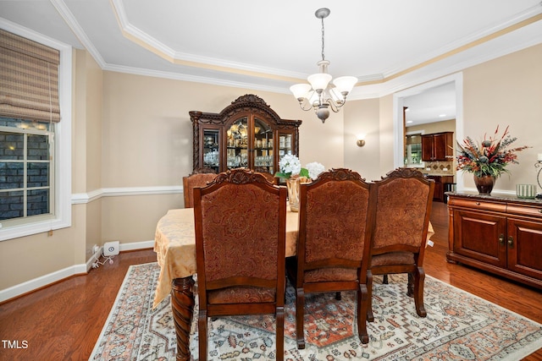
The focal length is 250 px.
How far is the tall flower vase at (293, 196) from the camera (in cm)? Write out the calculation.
Edge pixels: (293, 177), (293, 211)
Real span ≈ 30.5 cm
Span in the image = 211 - 177 = 34 px
Depth = focal length * real span / span in the image = 250 * 30.5 / 34 = 224.3 cm
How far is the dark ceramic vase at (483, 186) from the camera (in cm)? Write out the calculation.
Edge pixels: (473, 179), (495, 179)
Real span ≈ 24.2 cm
Span in the image = 495 - 473 = 22 px
Depth = focal length * real span / span in the image = 250 * 24.2 / 22 = 275.0 cm
